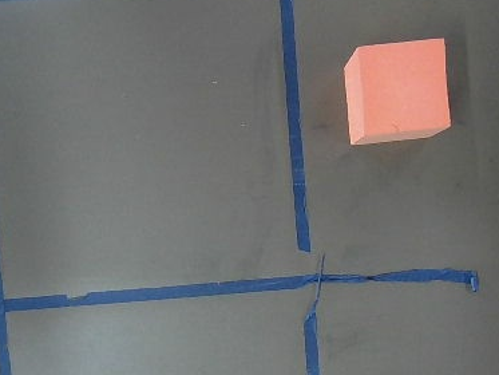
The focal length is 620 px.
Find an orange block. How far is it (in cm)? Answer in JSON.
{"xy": [397, 91], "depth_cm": 42.6}
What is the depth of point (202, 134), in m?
0.483
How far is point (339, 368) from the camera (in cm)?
49.5
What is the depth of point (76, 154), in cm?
48.3
